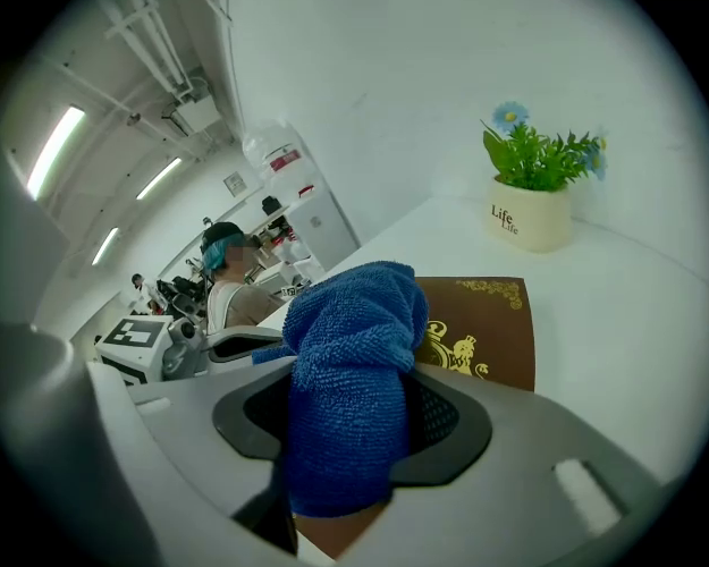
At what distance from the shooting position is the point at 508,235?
176 mm

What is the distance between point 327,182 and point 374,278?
3.093 feet

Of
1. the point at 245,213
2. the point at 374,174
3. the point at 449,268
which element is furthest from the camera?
the point at 245,213

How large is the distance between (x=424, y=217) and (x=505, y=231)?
17.9cm

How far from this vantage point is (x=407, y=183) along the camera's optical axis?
16.54 inches

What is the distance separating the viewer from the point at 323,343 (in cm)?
7.5

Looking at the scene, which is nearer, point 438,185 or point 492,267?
point 492,267

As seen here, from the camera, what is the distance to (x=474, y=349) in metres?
0.09

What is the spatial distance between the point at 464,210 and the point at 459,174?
0.08 meters

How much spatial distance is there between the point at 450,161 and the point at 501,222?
0.20 m

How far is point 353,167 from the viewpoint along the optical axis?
56.9 cm

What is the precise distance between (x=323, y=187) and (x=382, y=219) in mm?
456

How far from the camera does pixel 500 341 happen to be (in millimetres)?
87

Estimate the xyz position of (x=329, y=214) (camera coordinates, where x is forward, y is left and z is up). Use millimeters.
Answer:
(943, 145, 398)

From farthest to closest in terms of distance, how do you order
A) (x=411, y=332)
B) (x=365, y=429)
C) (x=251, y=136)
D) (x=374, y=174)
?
(x=251, y=136) > (x=374, y=174) > (x=411, y=332) > (x=365, y=429)

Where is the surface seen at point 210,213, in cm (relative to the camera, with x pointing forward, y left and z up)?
(323.2, 350.7, 166.0)

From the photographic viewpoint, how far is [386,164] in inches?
17.11

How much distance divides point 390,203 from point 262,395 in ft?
1.98

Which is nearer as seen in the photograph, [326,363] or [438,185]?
[326,363]

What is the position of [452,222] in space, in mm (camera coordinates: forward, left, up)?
(279, -180, 110)

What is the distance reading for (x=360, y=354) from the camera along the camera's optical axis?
2.73 inches

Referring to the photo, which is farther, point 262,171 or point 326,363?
point 262,171

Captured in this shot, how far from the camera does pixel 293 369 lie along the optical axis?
0.263ft
